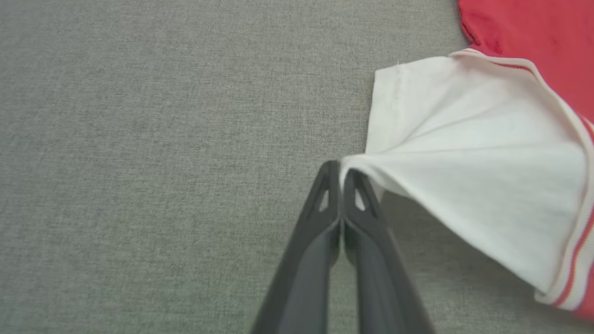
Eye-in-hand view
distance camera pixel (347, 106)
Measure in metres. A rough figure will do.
0.18
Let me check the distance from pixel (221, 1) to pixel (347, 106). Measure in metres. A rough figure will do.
0.13
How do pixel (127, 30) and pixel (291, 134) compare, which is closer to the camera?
pixel (291, 134)
